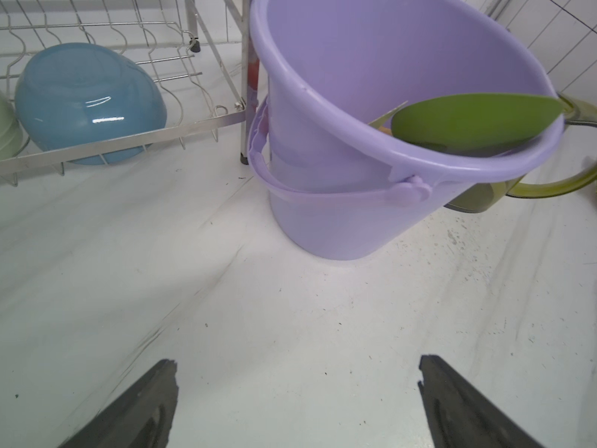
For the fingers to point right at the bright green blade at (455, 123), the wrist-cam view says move up.
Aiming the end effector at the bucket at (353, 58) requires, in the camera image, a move up.
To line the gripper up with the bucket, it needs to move 6.1 centimetres to the right.
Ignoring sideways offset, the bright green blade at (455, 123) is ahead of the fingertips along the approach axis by 10.3 centimetres.
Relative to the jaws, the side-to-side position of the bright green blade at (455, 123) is 10.3 centimetres to the right.
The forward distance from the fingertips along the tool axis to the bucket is 21.5 centimetres.
